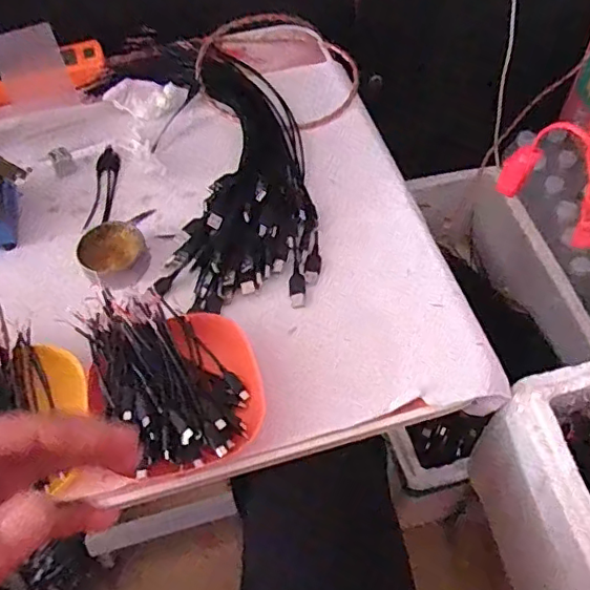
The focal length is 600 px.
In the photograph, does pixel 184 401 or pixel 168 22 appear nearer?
pixel 184 401

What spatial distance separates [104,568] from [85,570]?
26mm

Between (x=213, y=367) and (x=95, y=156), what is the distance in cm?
32.1

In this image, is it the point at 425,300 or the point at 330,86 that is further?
the point at 330,86

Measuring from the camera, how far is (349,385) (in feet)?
1.677

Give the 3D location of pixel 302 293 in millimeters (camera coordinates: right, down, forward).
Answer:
(8, -1, 565)

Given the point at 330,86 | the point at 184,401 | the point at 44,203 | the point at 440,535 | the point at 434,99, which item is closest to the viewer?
the point at 184,401

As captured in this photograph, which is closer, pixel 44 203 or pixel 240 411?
pixel 240 411

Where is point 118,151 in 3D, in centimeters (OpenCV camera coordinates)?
(-20.3, -16.4, 69.4)

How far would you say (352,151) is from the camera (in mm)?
663

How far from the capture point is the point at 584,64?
3.190 feet

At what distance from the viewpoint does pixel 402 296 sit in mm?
560

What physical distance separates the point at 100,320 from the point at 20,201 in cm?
21.5

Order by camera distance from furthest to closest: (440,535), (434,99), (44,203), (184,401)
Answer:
(434,99)
(440,535)
(44,203)
(184,401)

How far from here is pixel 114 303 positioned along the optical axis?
510mm

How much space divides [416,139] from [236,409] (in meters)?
0.681

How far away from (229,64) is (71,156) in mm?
228

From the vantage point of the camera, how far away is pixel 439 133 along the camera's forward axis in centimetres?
101.3

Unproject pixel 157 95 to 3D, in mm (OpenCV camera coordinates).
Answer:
(-162, -237, 719)

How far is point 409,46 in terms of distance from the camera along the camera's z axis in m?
0.918

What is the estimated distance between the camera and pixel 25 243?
61.4cm

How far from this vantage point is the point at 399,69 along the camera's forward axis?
0.931m

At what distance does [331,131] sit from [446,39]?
37.1 cm
